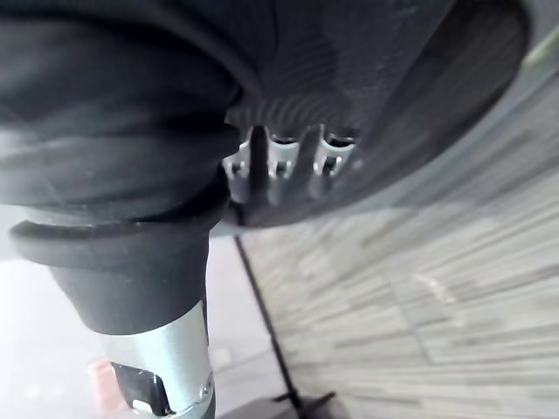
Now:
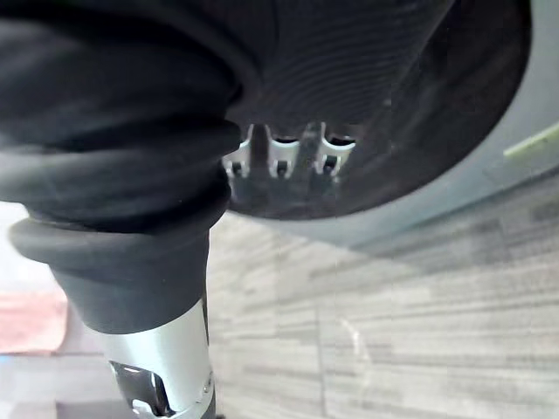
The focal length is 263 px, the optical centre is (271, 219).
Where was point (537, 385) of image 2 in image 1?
out of view
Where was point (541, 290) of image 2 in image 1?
out of view
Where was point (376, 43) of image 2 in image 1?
on the gripper
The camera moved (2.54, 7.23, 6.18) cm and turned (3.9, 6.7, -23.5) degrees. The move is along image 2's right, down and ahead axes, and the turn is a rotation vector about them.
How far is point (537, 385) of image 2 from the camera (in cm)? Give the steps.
In image 1: out of view, so can't triangulate
Depth by eye ~ 44.1 cm
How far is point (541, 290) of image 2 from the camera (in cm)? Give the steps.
In image 1: out of view, so can't triangulate
Depth by eye ~ 46.3 cm
